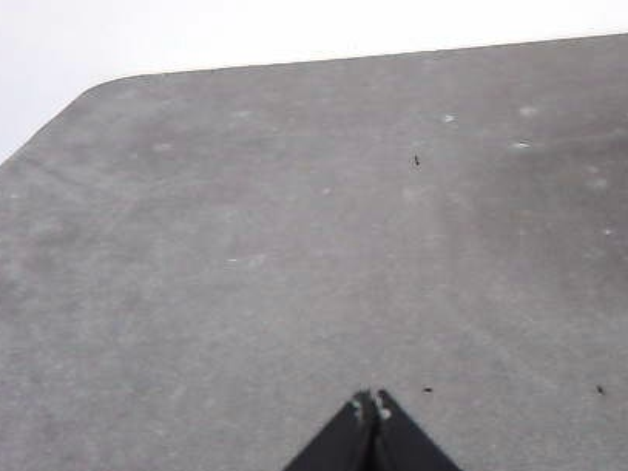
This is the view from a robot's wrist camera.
Operator: Tell me if the point at [366, 108] is nearer to the camera than 400 millimetres. Write 1 for yes and 0 for no.
Robot: 0
Operator: What's the depth to the point at [469, 399]? Use mm. No need to be exact. Don't use digits.
Robot: Two hundred ninety-five millimetres.
Operator: Could you estimate how far the point at [580, 104] is from the camera? Use mm. No need to be exact. Don't use digits.
Robot: Five hundred seventy-one millimetres.
Operator: How much distance separates the camera from the point at [406, 389]? Use mm. No need to be exact. Don't use digits.
Robot: Three hundred six millimetres.
Operator: How distant is the point at [580, 104] from the point at [332, 308]? Use mm. No need to be exact. Don't use digits.
Robot: Three hundred twenty-six millimetres.
Operator: how much behind the point at [523, 400] is the point at [332, 308]
Use mm. No need to be exact. Don't use digits.
Robot: Eighty millimetres.
Operator: Could you work out the distance between the point at [523, 400] and the point at [469, 399]? Use mm. No need to be exact. Don't use digits.
Robot: Twenty-three millimetres.
Operator: what is distance of the point at [266, 292] to the camera
Use mm. No need to be exact. Don't use digits.
Robot: Three hundred ninety-one millimetres.
